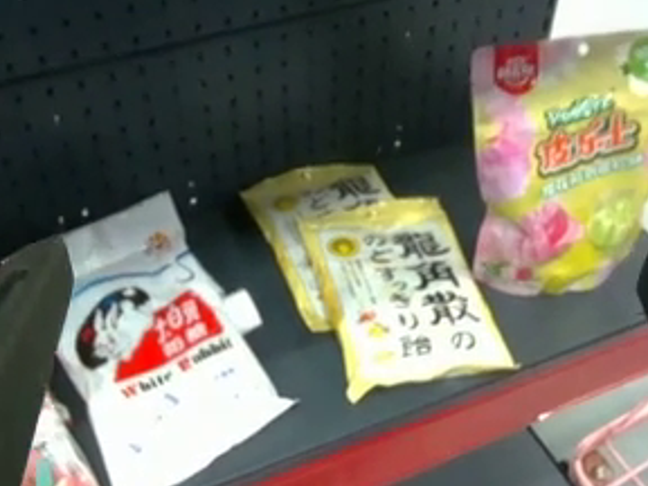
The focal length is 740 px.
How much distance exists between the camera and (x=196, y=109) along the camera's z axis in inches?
24.75

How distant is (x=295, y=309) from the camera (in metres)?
0.592

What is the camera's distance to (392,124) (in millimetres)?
731

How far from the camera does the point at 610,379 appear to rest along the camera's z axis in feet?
1.938

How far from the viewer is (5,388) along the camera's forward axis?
0.095m

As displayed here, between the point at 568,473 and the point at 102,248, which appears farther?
the point at 568,473

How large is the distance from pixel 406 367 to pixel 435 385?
0.027 metres

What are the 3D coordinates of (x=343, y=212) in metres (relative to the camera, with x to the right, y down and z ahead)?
(0.016, -0.025, 0.650)

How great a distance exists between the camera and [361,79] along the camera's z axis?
68.3cm

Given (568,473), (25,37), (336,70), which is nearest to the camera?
(25,37)

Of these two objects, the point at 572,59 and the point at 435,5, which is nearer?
the point at 572,59

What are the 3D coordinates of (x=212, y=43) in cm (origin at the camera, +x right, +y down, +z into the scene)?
(-8.9, -15.7, 60.0)

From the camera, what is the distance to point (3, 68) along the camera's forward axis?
1.770 feet

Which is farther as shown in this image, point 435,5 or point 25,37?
point 435,5

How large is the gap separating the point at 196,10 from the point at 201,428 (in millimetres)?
317

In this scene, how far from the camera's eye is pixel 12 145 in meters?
0.575

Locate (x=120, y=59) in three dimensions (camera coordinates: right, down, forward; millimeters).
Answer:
(-157, -140, 574)

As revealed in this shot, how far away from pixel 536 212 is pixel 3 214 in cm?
42.9

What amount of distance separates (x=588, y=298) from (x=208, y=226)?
0.332 meters

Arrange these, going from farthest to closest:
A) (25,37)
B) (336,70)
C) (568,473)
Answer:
1. (568,473)
2. (336,70)
3. (25,37)

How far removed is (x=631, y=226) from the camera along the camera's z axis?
60.0 cm

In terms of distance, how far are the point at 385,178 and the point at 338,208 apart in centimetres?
8.4

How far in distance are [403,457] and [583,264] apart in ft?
0.714
